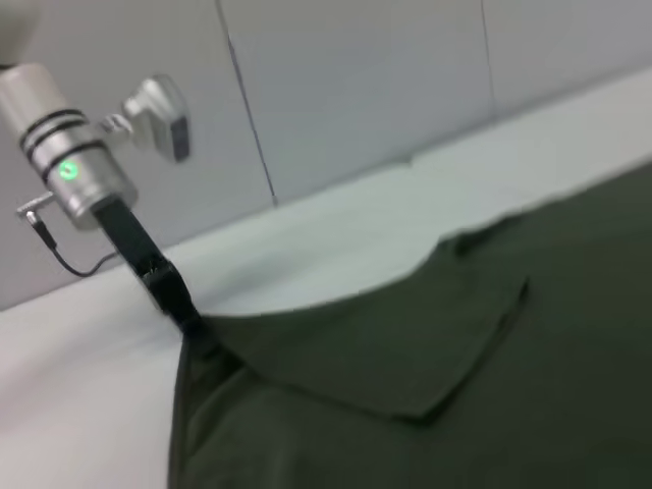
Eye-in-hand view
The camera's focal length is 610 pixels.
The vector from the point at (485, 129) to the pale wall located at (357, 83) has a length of 25 centimeters.
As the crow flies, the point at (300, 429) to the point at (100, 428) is 17 centimeters.
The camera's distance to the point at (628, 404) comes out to 37 centimeters.
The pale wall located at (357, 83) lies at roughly 90 centimeters from the camera.
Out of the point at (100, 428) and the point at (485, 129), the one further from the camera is the point at (485, 129).
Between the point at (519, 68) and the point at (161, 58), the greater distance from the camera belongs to the point at (519, 68).
